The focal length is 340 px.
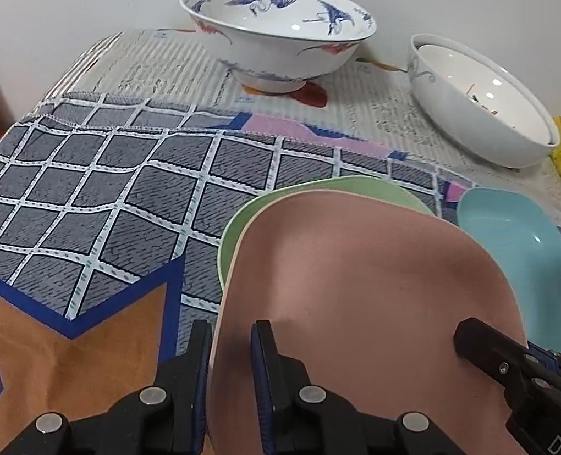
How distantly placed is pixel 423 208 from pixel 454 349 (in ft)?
0.308

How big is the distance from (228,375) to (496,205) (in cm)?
25.5

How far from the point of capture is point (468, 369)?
0.136 meters

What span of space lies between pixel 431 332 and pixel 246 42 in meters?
0.225

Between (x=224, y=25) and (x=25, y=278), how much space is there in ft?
0.697

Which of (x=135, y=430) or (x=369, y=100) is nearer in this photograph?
(x=135, y=430)

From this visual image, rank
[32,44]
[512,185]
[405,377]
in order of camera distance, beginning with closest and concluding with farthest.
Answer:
[405,377], [512,185], [32,44]

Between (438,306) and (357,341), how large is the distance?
5.2cm

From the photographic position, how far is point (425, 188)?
24.5 cm

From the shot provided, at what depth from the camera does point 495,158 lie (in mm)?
277

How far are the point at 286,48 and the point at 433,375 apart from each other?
9.00 inches

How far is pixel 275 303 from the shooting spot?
0.141 m

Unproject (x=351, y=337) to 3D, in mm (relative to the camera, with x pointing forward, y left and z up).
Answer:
(141, -32, -48)

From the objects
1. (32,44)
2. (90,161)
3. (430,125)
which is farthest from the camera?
(32,44)

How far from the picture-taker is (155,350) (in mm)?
152

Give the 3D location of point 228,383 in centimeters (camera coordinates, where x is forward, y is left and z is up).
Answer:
(10.6, 1.7, -5.3)

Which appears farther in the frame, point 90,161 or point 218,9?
point 218,9

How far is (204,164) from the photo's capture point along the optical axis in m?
0.214

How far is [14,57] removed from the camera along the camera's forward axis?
36.8 cm

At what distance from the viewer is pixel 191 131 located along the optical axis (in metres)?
0.237

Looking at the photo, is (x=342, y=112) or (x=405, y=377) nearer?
(x=405, y=377)

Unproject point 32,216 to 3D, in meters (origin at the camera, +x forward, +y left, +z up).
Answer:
(0.177, 0.159, 0.009)

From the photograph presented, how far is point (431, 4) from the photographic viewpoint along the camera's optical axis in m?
0.322
